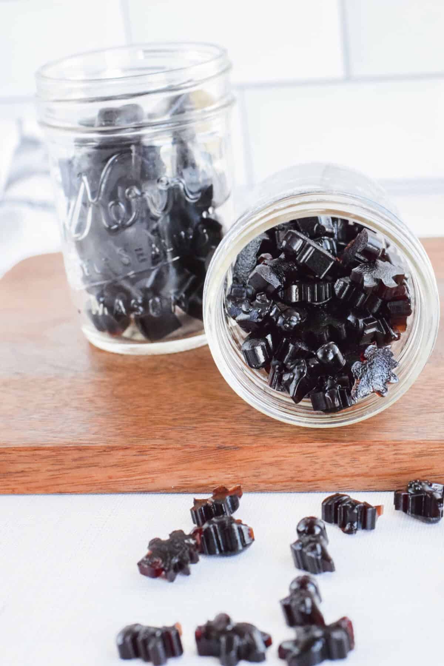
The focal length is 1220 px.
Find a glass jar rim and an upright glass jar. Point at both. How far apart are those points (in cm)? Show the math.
Glass jar rim: pixel (131, 80), depth ≈ 48.7 cm
Upright glass jar: pixel (140, 187), depth ≈ 49.1 cm
Gap across the image ≈ 4.2 cm
Depth gap = 49.1 - 48.7 = 0.4 cm
Total distance = √(gap across the image² + depth gap²) = √(4.2² + 0.4²) = 4.2 cm
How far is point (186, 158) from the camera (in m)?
0.501
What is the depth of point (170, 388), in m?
0.497
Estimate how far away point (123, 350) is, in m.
0.529
